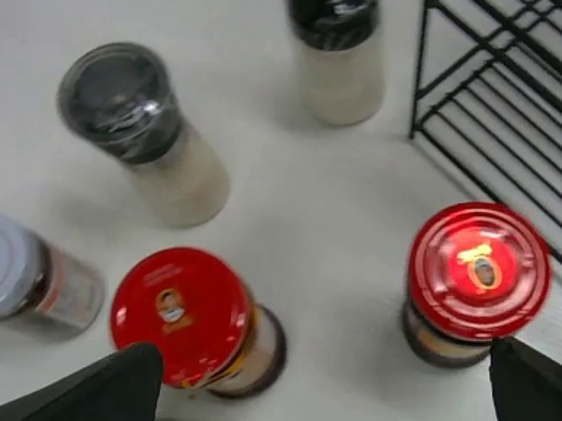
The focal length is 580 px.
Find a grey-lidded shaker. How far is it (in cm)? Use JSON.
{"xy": [116, 99], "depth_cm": 29.5}
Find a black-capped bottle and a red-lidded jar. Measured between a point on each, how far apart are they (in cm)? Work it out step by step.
Black-capped bottle: pixel (333, 0), depth ≈ 32.8 cm
Red-lidded jar: pixel (478, 276), depth ≈ 25.9 cm
Gap across the image ≈ 17.2 cm
Depth gap = 32.8 − 25.9 = 6.9 cm
Total distance = √(gap across the image² + depth gap²) = √(17.2² + 6.9²) = 18.5 cm
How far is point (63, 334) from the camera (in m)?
0.397
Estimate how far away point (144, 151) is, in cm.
31.8
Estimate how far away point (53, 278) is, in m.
0.346
